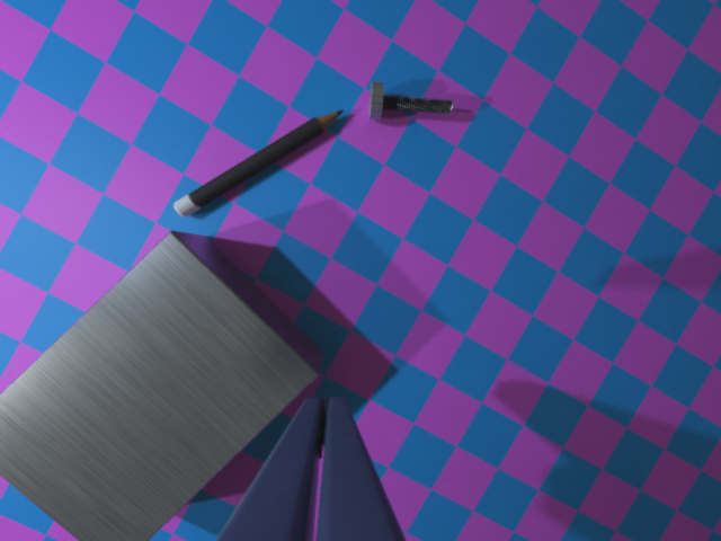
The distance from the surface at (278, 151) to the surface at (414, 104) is 0.083 m.
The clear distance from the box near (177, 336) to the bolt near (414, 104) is 0.119 m.
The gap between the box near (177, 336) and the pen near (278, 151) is 0.014 m.
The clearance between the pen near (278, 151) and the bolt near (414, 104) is 0.015 m.
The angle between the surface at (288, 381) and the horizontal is 0°.
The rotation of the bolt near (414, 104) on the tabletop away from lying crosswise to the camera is 3°.
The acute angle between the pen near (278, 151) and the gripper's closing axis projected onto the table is 31°.
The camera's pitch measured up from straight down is 5°.
